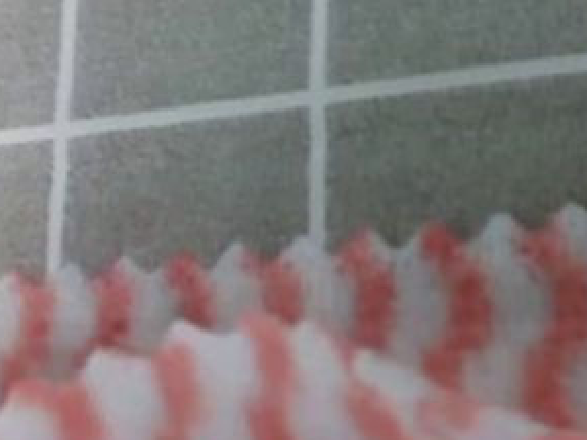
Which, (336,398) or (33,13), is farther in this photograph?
(33,13)

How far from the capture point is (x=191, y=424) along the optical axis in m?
0.18

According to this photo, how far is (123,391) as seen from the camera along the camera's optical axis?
180mm

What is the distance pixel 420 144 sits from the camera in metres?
0.18

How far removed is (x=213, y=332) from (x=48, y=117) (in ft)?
0.17

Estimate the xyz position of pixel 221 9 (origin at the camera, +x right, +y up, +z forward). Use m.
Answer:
(-0.012, 0.035, 0.205)

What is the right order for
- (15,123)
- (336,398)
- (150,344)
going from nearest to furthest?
(336,398) → (150,344) → (15,123)

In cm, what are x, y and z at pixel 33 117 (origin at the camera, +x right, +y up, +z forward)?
(-4.4, 1.8, 21.7)

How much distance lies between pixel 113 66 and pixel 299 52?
0.04 meters

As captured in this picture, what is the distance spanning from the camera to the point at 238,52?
0.20 metres

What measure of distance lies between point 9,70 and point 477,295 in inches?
3.80

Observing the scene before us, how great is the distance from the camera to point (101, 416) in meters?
0.18

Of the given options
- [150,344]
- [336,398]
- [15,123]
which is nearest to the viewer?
[336,398]

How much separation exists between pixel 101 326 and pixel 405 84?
2.40 inches

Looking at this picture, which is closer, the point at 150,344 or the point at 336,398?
the point at 336,398

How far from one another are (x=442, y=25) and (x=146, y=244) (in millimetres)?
59

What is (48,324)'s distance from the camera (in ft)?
0.67

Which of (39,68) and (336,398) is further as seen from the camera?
(39,68)

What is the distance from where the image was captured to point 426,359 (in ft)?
0.58

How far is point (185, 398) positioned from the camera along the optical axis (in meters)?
0.18

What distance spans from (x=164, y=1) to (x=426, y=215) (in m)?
0.06

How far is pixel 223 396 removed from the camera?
176mm

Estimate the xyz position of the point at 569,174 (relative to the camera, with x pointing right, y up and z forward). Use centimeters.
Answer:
(3.9, 0.6, 17.3)
